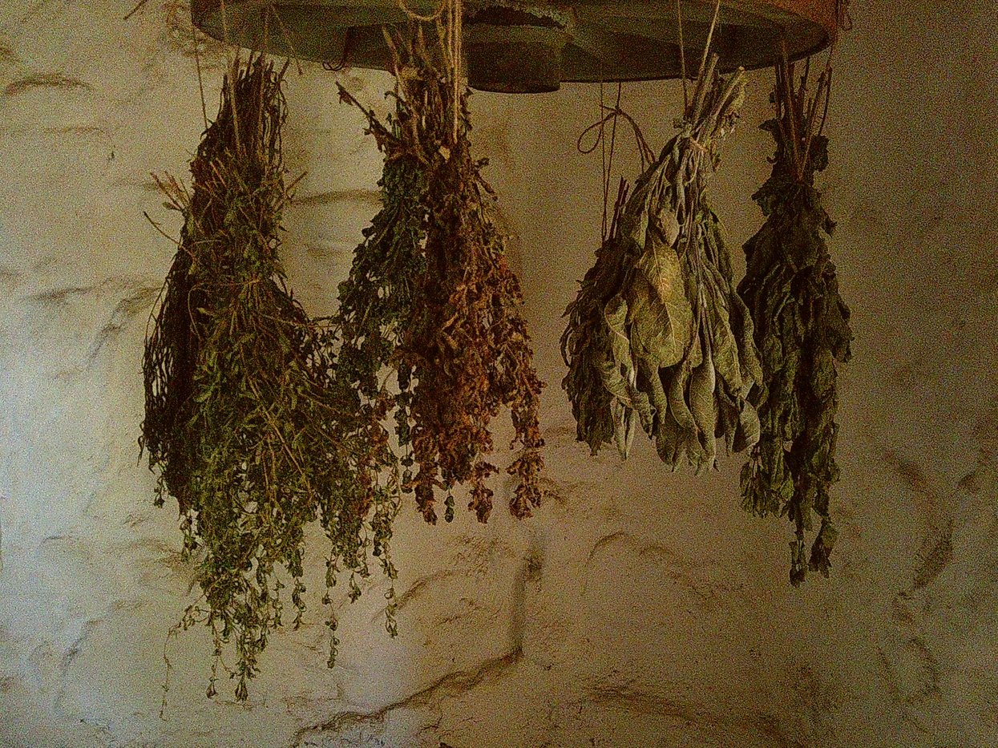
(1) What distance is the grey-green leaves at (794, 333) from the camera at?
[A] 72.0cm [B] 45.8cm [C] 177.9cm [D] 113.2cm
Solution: [D] 113.2cm
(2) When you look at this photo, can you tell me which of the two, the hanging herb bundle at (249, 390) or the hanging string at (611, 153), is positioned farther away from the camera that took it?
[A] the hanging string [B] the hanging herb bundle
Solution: [A] the hanging string
